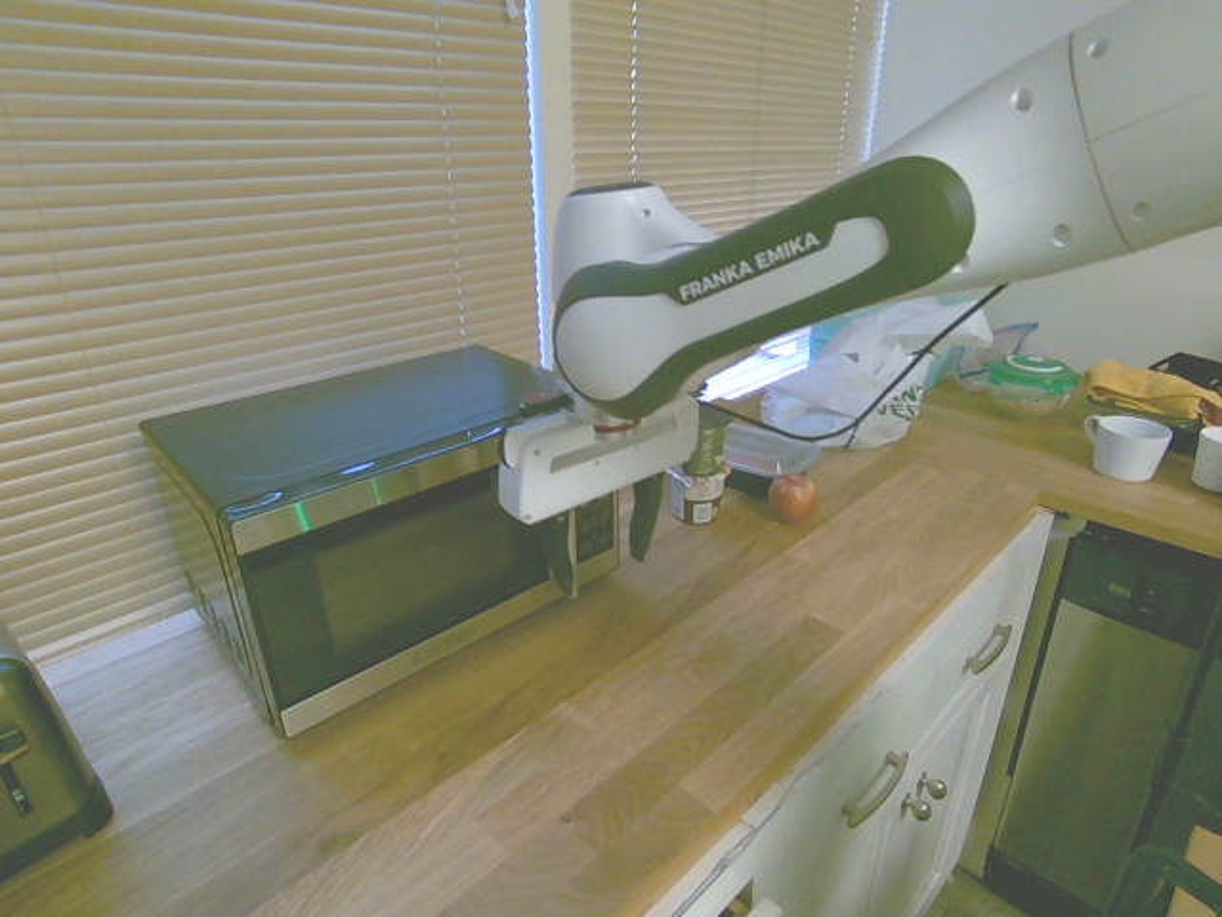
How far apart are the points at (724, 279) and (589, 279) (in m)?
0.094
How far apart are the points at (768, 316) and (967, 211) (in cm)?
10.4
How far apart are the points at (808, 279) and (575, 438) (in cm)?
27.0
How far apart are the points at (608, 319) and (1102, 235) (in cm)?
25.1
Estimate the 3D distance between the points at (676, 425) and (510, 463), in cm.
16.9
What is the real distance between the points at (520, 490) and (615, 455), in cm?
9.5
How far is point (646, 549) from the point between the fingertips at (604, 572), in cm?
4.7
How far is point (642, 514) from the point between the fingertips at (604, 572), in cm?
6.6
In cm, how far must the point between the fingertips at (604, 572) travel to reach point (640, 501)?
7.7
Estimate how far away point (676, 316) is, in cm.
43.2
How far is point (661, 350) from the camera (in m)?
0.443
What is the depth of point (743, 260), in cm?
40.3
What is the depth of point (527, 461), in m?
0.593
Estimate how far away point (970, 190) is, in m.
0.356
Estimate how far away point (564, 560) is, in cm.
67.1
